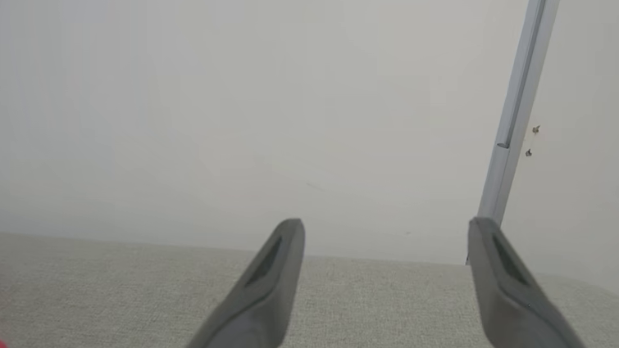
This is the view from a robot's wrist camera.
Locate the metal post and estimate the distance from the camera (mm). Answer 'skip' if you can't see it.
x=525, y=62, 524 mm

